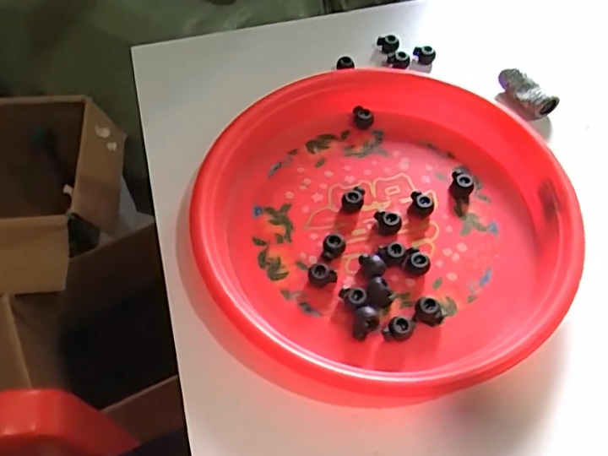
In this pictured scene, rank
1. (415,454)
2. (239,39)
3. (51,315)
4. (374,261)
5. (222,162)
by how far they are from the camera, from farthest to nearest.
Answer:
1. (51,315)
2. (239,39)
3. (222,162)
4. (374,261)
5. (415,454)

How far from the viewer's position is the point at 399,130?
18.00 inches

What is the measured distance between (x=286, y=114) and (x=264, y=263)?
0.411 feet

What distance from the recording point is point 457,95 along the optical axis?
432 mm

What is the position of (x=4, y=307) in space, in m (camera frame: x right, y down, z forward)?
(-0.360, 0.096, 0.695)

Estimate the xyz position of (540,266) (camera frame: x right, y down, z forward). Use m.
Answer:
(0.160, 0.026, 0.392)

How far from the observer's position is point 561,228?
0.388 meters

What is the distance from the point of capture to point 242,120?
43.2 cm

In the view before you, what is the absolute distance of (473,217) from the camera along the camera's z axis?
413mm

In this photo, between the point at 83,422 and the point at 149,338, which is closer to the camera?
the point at 83,422

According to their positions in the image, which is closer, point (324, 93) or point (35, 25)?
point (324, 93)

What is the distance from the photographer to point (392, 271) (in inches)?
15.31

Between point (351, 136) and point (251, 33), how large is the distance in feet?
0.498

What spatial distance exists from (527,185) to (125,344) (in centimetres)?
61.4

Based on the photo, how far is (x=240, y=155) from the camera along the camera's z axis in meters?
0.432

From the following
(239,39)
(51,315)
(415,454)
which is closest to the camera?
(415,454)

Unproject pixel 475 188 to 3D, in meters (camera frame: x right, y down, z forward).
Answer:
(0.125, -0.029, 0.422)

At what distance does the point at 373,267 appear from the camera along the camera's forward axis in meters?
0.379

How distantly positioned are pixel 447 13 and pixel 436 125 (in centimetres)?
14.3

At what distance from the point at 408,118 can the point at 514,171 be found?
90 mm

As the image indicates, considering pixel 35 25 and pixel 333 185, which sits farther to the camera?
pixel 35 25

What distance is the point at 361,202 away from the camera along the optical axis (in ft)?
1.364

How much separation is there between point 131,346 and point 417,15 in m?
0.583
